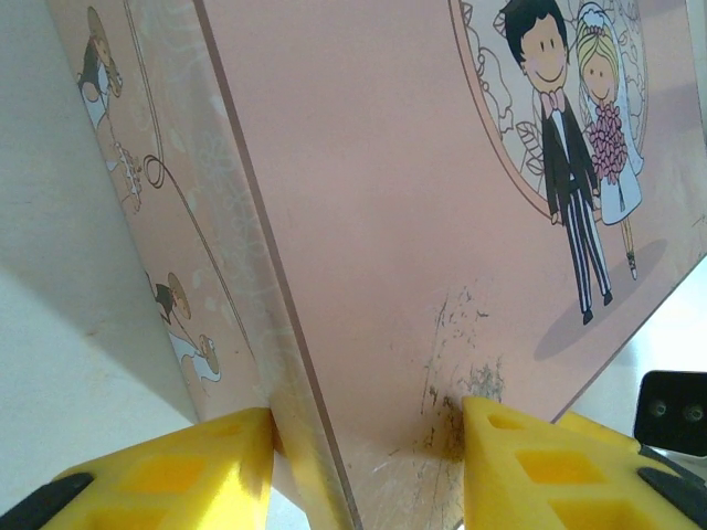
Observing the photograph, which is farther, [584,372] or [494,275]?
[584,372]

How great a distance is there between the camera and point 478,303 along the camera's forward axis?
0.332 feet

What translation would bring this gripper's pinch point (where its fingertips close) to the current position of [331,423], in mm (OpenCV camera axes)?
(-5, -7, -17)

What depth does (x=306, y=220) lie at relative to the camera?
0.250 feet

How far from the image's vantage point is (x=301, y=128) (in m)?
0.077

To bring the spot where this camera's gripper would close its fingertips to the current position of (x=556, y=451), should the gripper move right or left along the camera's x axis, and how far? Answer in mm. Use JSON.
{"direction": "right", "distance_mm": 31}

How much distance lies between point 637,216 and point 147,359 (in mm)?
173

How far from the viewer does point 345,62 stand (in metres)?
0.083

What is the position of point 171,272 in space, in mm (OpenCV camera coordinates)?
(-48, 2, 114)

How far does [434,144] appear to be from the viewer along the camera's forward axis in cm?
9.6

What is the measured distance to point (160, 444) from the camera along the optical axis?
0.073 m

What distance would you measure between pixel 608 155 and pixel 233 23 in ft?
0.418

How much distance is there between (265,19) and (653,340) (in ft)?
1.490

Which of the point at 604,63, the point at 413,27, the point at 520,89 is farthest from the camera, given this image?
the point at 604,63

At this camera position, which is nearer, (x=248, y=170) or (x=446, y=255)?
(x=248, y=170)

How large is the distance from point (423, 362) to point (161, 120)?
0.072 m

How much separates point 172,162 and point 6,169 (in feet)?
0.190

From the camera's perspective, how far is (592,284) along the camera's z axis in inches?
5.25

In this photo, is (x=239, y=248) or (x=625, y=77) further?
(x=625, y=77)

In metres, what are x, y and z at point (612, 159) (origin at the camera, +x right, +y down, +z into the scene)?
(0.087, -0.035, 0.145)

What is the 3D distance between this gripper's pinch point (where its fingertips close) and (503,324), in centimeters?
4.2

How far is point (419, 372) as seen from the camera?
89 mm

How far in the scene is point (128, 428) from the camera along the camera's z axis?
12.8 centimetres

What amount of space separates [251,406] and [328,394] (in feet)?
0.088

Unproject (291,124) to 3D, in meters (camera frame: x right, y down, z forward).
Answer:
(-0.011, -0.024, 0.076)

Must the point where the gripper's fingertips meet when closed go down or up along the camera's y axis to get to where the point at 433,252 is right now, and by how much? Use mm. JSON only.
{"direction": "up", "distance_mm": 37}

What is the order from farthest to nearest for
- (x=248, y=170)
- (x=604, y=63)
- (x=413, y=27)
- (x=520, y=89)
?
(x=604, y=63) → (x=520, y=89) → (x=413, y=27) → (x=248, y=170)
